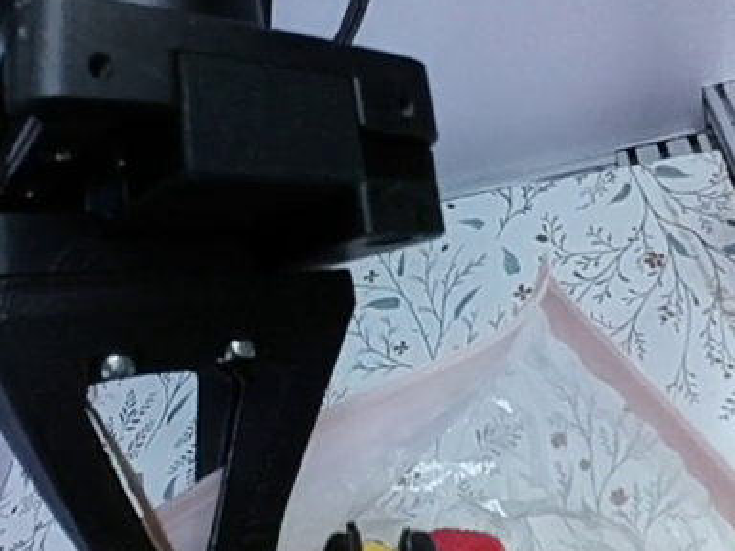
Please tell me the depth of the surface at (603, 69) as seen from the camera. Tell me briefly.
Depth: 53.8 centimetres.
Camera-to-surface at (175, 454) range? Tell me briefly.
That's 53.0 centimetres.
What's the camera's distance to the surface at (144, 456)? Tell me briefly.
Looks like 54.2 centimetres.
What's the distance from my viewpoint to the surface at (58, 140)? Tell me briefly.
Maybe 7.0 centimetres.
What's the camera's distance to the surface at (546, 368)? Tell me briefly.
Roughly 44.2 centimetres.
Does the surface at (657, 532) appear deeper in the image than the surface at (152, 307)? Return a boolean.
true
